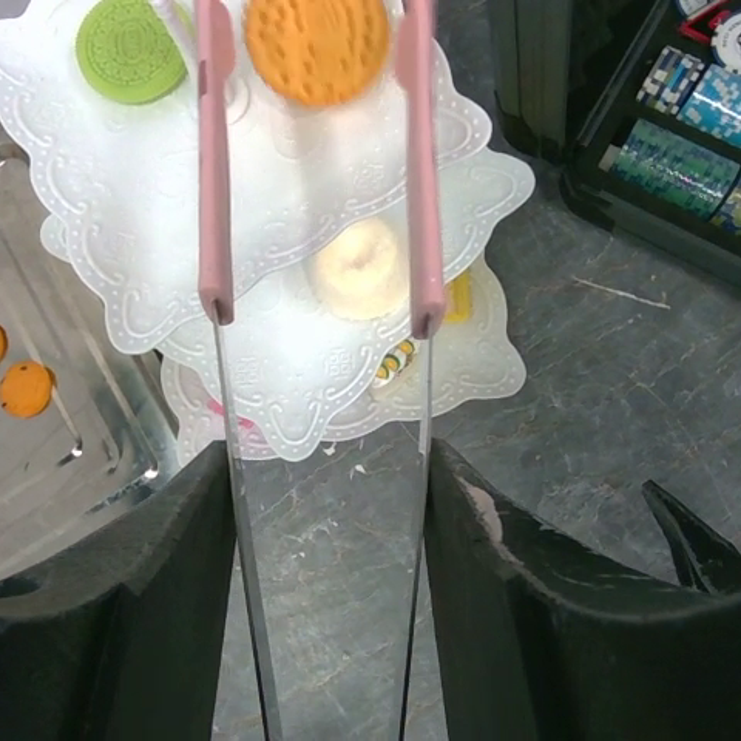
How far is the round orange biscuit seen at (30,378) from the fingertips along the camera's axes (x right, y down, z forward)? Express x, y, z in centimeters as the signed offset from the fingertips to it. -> -23.3, -1.4, 35.8
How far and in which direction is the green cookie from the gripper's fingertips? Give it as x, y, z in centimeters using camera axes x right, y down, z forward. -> -7.4, -13.4, 9.3
